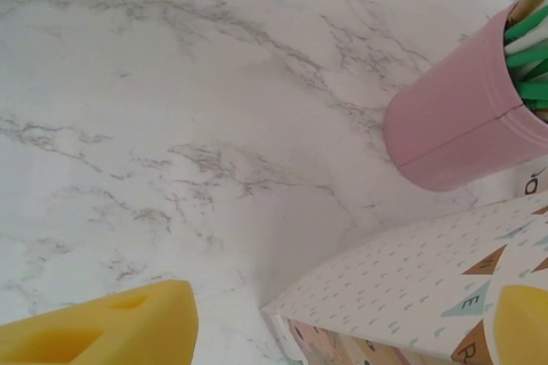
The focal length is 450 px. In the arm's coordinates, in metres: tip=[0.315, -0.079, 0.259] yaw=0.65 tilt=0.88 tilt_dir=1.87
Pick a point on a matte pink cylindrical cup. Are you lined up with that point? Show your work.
Matte pink cylindrical cup: pixel (459, 127)
Spot straight below the gripper: (211, 304)
Error right in the image: about 0.146 m
Error up in the image: about 0.123 m
Image right, in the arm's axes = (cos(yaw), sin(yaw)) = (cos(0.65), sin(0.65)) = (0.796, 0.605)
Image up, in the arm's axes = (-sin(yaw), cos(yaw)) = (-0.605, 0.796)
Move = error right * image right + error up * image up = 0.146 * (0.796, 0.605) + 0.123 * (-0.605, 0.796) = (0.042, 0.186) m
New position = tip + move = (0.315, -0.079) + (0.042, 0.186) = (0.357, 0.107) m
Distance to move = sqrt(0.042^2 + 0.186^2) = 0.191 m
Lined up (within 0.02 m)? 0.191 >= 0.02, so no
